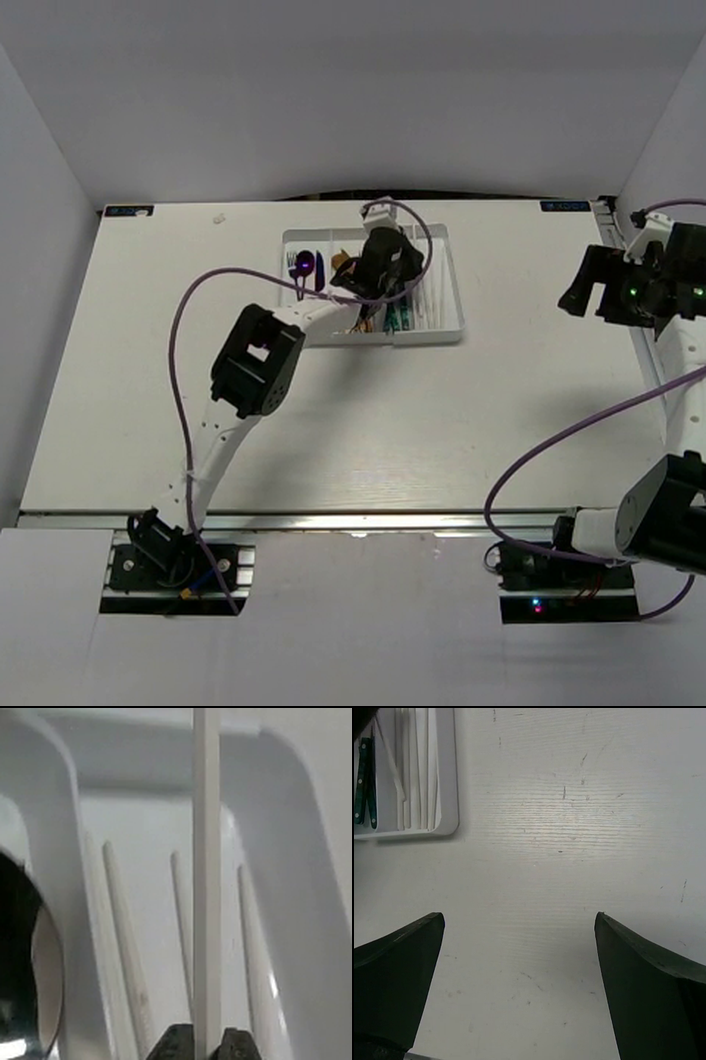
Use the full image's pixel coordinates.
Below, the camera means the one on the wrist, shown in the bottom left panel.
> Please determine whether pixel 331,974 is closer to the camera than pixel 351,853. Write 1 for yes and 0 for no.
1
> How much more distant than pixel 63,1055 is pixel 351,733? Roughly is fine.
5 inches
> What distance is pixel 61,969 from the camera at? Roughly is fine.
6 inches
> camera to pixel 256,1027 distance pls
Roughly is fine.
8 inches
